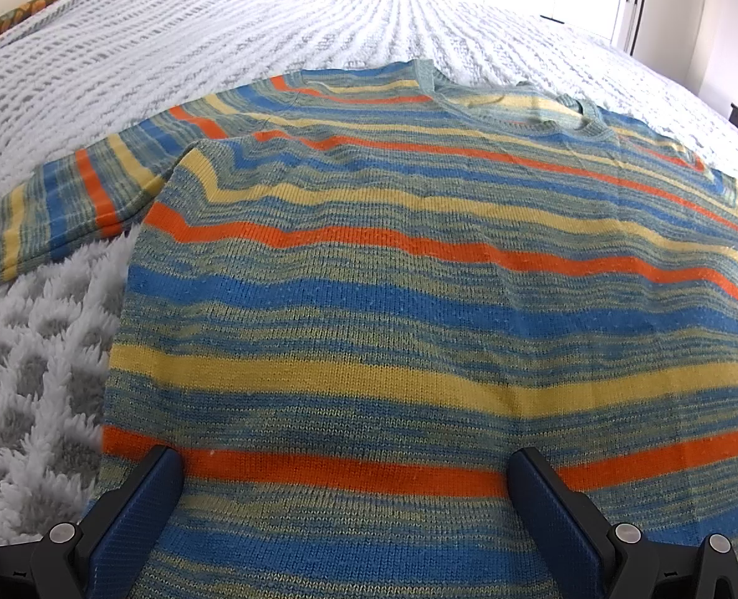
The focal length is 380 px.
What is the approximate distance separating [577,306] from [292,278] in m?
0.094

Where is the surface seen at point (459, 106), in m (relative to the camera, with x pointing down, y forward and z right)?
(-0.143, 0.252, 0.067)

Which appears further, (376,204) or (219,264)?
(376,204)

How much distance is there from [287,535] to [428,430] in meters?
0.040

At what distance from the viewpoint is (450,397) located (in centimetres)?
9.1

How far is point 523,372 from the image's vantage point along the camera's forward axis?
102 millimetres

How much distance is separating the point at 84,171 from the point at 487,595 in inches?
11.11

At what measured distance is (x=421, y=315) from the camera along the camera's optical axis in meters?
0.110

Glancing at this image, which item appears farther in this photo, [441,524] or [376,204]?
[376,204]

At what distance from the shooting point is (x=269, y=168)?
166mm

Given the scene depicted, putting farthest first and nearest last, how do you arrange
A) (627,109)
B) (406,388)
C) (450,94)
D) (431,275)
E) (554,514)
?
(627,109) → (450,94) → (431,275) → (406,388) → (554,514)

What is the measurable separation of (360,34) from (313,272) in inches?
20.40

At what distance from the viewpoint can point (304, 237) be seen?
13.2 cm

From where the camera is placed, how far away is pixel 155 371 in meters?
0.095

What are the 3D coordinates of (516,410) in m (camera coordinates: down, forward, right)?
(0.029, 0.095, 0.040)

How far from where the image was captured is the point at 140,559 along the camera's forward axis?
0.183ft

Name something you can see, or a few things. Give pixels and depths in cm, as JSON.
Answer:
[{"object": "small knitted sweater", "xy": [411, 328], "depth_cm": 10.6}]

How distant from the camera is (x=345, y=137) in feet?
0.638
